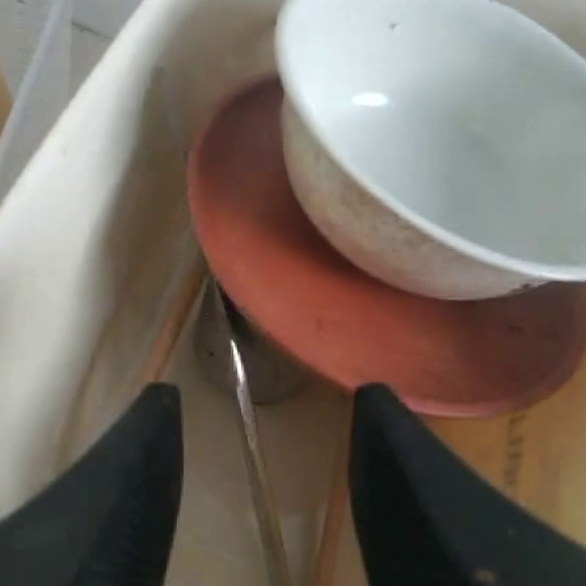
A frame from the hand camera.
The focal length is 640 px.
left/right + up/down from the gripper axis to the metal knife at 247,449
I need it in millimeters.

left: 7 mm, down: 99 mm

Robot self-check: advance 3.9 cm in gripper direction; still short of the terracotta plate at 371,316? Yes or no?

yes

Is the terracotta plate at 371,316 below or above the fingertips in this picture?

above

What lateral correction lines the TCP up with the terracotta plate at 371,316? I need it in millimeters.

right: 30 mm

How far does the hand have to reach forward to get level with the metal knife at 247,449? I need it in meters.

0.125 m

